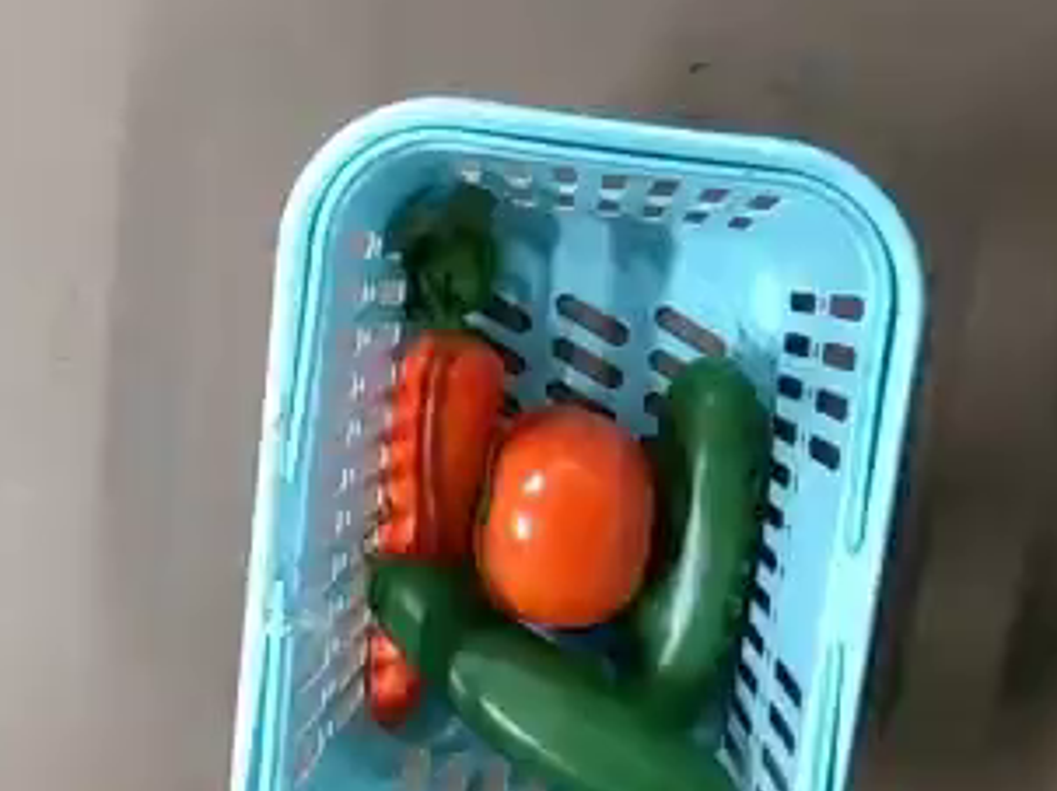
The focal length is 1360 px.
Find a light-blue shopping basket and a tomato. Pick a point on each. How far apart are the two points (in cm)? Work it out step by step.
Light-blue shopping basket: at (841, 705), depth: about 43.9 cm
Tomato: at (565, 519), depth: about 50.2 cm
Offset in the image plane: about 10.8 cm
Depth offset = 50.2 - 43.9 = 6.3 cm
Straight-line distance = sqrt(offset in the image plane^2 + depth offset^2) = sqrt(10.8^2 + 6.3^2) = 12.5 cm
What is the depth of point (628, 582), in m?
0.518
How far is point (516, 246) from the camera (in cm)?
55.8
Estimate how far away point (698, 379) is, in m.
0.546
